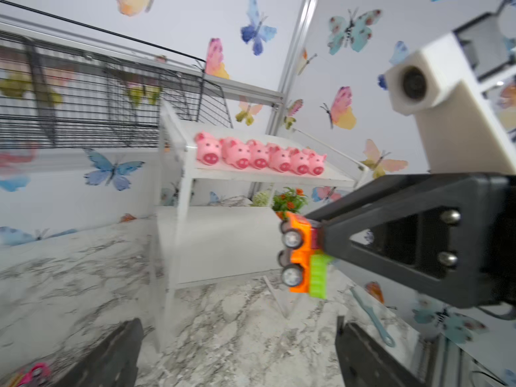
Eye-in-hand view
measured depth of the truck at (301, 255) (mm): 121
lateral correction for the truck at (301, 255): right
vertical aim offset for the truck at (301, 255), gripper frame (mm; use signs: + is down): -10
